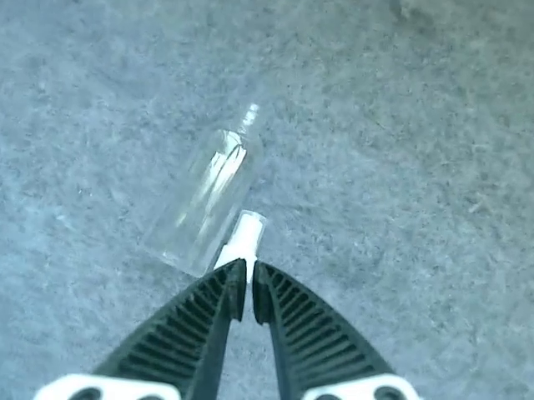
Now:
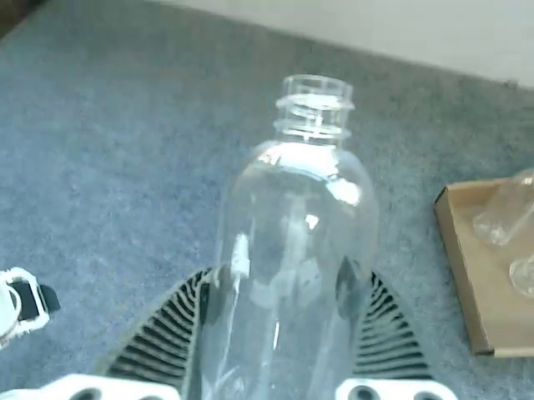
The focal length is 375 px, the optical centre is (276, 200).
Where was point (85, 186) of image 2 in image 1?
[57, 92]
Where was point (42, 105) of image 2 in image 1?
out of view
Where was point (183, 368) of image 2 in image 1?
moved
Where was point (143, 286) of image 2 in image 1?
[117, 272]
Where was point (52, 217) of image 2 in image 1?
[2, 132]
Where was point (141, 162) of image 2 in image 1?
[145, 70]
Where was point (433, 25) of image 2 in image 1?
out of view
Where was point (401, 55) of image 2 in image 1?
out of view
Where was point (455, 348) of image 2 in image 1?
out of view
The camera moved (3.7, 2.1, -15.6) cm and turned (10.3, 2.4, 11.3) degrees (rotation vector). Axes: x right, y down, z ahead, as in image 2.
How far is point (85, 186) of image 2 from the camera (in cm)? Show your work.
Match in image 1: (57, 92)
Lens distortion: small
Without the rotation = (57, 92) rotated by (-10.3, -2.4, -11.3) degrees = (31, 206)
Disparity in x = 31 - 85 = -54 px
Pixels from centre = 31 - 276 = -245 px
Depth = (focal length * move right - pixels from centre * move ahead) / disparity = (375 * 3.7 - (-245) * (-15.6)) / (-54) = (1387.5 - 3822) / (-54) = -2434.5 / (-54) = 45.1 cm
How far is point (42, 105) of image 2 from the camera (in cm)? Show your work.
Match in image 1: out of view, so can't triangulate
Estimated depth: about 51.6 cm
